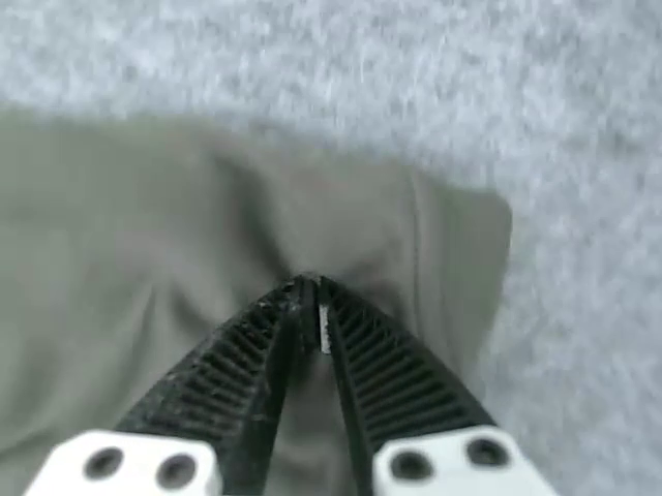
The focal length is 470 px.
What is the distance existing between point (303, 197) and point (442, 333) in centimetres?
5.6

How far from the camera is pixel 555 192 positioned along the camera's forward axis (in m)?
0.130

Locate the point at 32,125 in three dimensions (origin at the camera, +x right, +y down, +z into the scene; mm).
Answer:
(-74, -29, 119)

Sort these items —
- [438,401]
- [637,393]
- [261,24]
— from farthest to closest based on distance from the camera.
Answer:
[637,393], [261,24], [438,401]

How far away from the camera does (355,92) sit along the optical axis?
0.122m

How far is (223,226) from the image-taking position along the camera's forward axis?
127 millimetres

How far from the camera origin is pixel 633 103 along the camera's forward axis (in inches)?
4.95

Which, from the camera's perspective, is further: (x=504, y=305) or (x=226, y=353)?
(x=504, y=305)

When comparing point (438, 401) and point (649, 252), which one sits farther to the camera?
point (649, 252)

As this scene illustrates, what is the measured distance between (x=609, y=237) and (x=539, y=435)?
0.064 meters

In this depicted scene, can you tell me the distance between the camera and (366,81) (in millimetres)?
121

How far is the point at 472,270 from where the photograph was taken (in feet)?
0.436

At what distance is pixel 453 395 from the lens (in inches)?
3.53

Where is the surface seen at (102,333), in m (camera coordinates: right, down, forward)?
(-0.061, 0.026, 0.130)

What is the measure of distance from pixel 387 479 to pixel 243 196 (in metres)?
0.079

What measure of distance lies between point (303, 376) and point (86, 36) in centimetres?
10.4

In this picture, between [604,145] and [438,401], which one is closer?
[438,401]

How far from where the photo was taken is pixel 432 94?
123 millimetres

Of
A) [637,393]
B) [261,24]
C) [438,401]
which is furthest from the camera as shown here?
[637,393]

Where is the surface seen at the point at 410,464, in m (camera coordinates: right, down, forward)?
(0.014, 0.037, 0.077)

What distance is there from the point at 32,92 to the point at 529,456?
0.174 m

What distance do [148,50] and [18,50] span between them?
1.25 inches

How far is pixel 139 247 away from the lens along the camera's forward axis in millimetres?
126
